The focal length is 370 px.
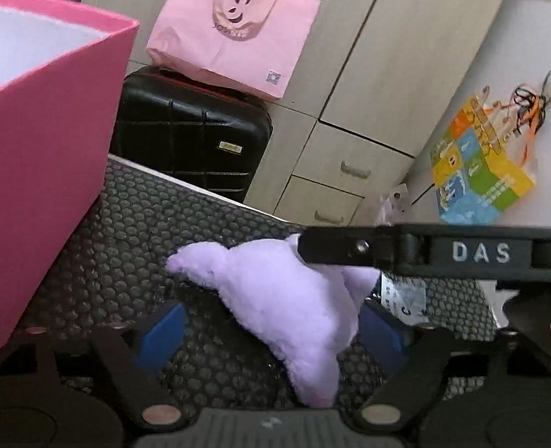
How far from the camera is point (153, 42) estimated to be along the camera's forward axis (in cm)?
68.7

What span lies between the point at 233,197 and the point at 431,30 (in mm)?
685

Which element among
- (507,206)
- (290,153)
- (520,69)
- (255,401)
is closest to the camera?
(255,401)

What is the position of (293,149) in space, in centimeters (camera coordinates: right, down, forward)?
(5.2, -21.2, 104.7)

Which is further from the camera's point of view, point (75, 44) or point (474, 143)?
point (474, 143)

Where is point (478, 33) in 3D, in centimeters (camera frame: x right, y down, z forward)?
(57.7, -53.5, 84.3)

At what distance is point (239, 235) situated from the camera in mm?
243

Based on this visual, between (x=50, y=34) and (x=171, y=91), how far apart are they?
0.596 metres

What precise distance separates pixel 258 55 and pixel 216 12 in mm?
133

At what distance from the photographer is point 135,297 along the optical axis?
17.6 centimetres

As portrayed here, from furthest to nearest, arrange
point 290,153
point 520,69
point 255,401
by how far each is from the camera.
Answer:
point 290,153 > point 520,69 > point 255,401

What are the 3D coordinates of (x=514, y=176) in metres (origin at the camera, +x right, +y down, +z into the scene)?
(0.462, -0.091, 0.613)

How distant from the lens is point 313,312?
0.166m

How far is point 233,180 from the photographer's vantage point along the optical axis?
81.7 cm

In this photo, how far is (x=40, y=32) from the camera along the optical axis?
0.156 m

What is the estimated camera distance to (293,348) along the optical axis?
16.3 cm

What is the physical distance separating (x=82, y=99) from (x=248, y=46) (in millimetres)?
678

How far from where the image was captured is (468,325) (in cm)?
25.6

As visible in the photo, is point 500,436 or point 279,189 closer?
point 500,436

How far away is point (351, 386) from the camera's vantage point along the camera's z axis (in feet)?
0.592

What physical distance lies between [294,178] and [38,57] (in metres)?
0.963

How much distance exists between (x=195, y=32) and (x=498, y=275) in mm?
763

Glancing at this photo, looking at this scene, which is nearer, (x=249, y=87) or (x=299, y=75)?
(x=249, y=87)
